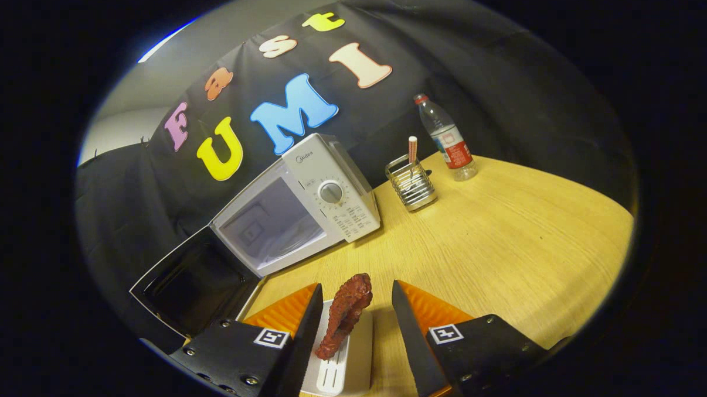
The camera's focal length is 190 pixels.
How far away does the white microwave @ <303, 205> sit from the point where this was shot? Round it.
35 centimeters
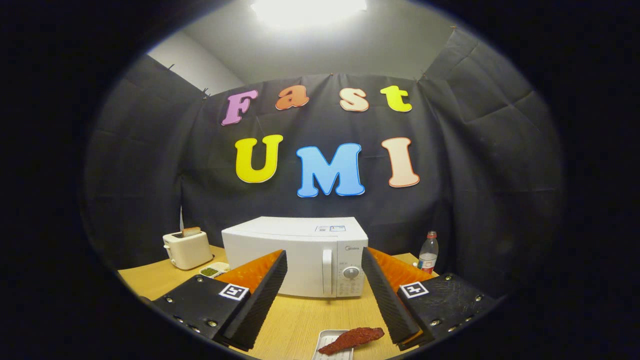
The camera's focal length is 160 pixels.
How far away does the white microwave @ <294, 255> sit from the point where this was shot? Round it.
35 centimeters
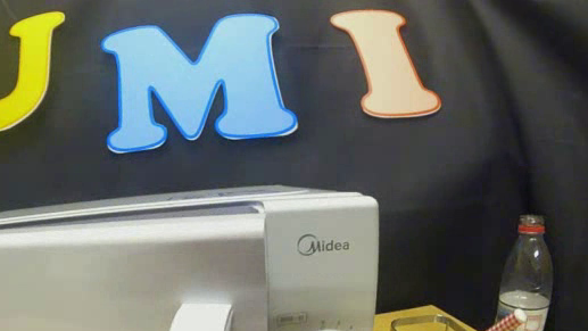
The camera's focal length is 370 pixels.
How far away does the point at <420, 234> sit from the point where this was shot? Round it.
61 centimeters
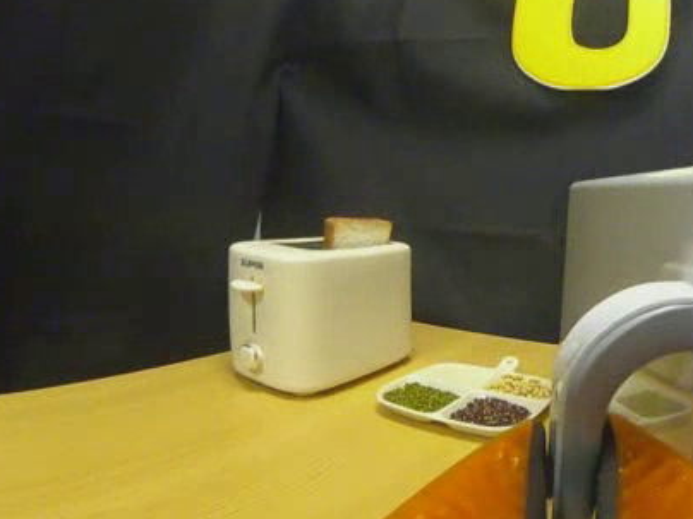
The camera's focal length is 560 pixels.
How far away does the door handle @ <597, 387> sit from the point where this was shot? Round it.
11 centimeters
